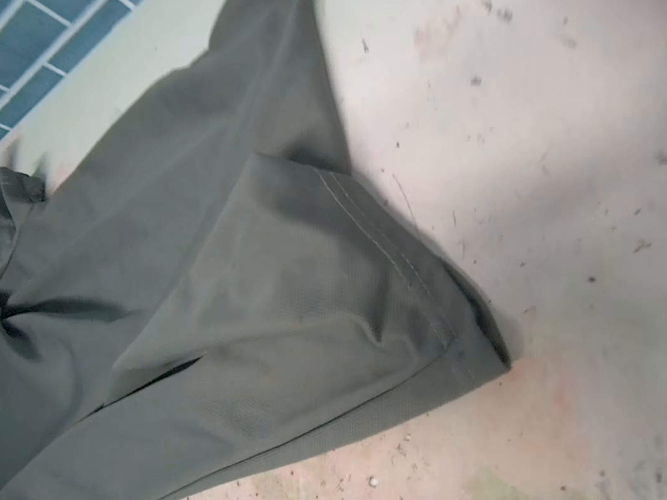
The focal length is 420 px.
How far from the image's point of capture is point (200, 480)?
0.787 feet

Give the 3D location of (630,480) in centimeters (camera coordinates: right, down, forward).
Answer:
(10.1, 7.4, 12.4)

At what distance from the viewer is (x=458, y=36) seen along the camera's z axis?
0.710 feet

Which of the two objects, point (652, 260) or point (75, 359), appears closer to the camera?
point (652, 260)

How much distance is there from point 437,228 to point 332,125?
9.2 centimetres

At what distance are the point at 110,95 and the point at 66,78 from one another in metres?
0.103

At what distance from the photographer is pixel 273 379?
8.77 inches

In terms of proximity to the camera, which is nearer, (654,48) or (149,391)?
(654,48)

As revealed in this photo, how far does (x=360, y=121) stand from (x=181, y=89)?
16.4 centimetres

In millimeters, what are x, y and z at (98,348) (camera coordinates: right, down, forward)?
(-161, 67, 330)

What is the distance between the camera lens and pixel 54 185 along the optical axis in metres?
0.458

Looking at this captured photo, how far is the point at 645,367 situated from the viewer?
130 millimetres

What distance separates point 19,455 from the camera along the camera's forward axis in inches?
14.51

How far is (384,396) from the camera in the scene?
7.44 inches

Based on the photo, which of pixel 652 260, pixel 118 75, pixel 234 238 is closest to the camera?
pixel 652 260

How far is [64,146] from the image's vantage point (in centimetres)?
46.6

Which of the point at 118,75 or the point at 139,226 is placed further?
the point at 118,75

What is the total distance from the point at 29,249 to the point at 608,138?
46.8 centimetres

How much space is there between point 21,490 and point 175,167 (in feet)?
0.740

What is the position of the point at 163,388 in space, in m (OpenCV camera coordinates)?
(-0.094, 0.075, 0.257)

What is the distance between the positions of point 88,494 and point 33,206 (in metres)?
0.261

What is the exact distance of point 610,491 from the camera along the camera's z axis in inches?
5.00

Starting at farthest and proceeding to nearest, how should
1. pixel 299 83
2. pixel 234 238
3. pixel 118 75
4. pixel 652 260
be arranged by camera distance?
1. pixel 118 75
2. pixel 299 83
3. pixel 234 238
4. pixel 652 260
